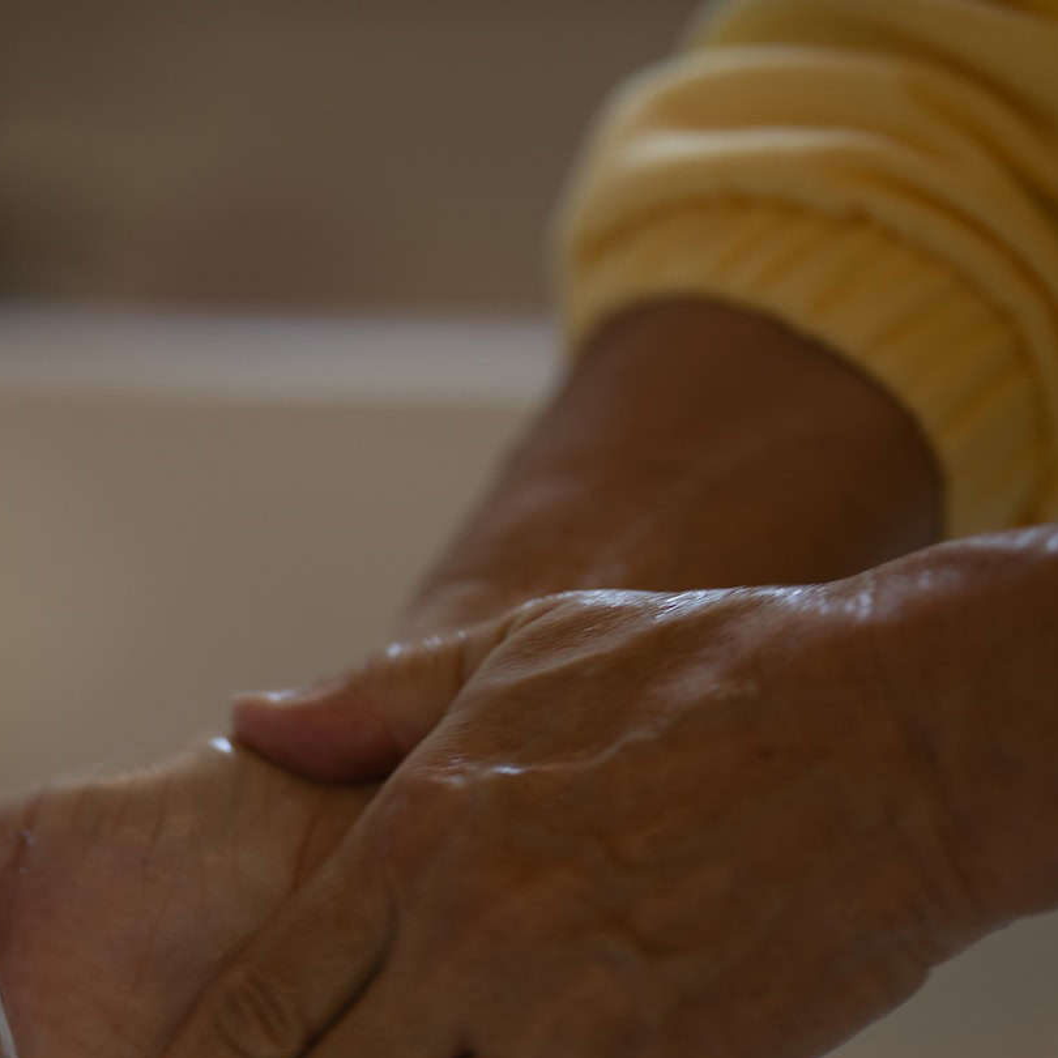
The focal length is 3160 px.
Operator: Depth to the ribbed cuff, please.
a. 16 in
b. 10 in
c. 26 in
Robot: c
